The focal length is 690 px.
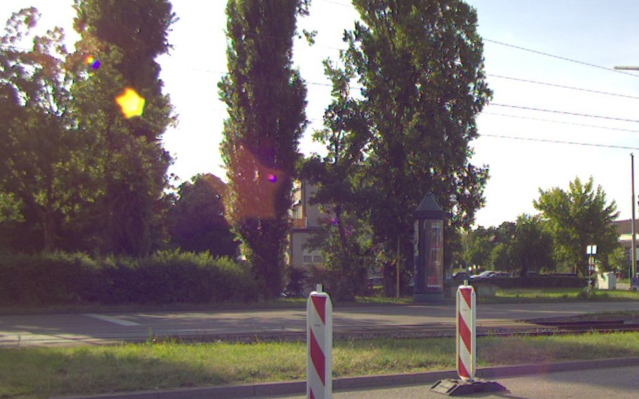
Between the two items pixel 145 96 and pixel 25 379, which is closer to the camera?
pixel 25 379

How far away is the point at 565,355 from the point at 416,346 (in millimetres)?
2126

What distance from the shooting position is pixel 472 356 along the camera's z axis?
8.54 m

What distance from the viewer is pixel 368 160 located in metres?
44.1

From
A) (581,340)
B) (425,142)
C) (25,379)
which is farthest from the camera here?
(425,142)

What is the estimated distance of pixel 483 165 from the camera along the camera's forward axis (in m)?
42.2

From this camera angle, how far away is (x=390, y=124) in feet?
151

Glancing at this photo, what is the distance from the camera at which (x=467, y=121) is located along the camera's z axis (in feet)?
137

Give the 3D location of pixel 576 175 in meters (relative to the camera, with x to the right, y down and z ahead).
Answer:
(24.22, -2.26, 62.99)

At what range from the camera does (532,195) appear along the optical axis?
65464 mm

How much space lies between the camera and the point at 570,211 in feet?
213

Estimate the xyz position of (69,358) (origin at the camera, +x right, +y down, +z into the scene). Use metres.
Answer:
(-3.09, 1.92, 8.90)

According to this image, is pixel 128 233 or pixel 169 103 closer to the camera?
pixel 169 103

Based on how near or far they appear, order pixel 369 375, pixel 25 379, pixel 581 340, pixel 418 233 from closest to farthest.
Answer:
pixel 25 379 < pixel 369 375 < pixel 581 340 < pixel 418 233

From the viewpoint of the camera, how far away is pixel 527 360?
8.91m

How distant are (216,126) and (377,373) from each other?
36350 mm

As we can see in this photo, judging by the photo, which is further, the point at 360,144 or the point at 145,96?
the point at 360,144

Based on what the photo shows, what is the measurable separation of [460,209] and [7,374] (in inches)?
1457

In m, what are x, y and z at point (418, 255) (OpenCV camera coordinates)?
(4.93, 2.63, 33.74)

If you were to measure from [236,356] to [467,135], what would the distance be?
1449 inches

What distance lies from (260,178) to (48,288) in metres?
17.9

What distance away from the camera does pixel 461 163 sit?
139 feet

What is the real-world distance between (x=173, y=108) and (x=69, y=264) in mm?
7205
